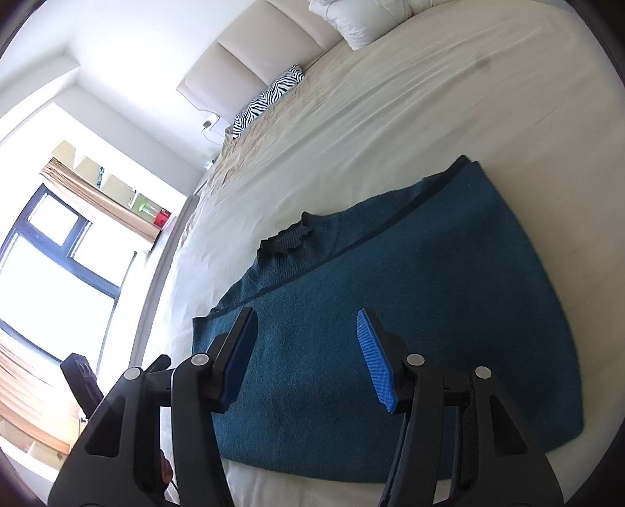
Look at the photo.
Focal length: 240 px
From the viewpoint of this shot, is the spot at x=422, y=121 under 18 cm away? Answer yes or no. no
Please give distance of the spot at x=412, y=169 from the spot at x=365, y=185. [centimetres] 7.0 cm
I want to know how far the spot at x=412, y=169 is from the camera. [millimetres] 266 mm
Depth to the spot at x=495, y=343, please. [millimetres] 115 mm
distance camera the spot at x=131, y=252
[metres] 2.395 m
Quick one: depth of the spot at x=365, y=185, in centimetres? 31.4 cm
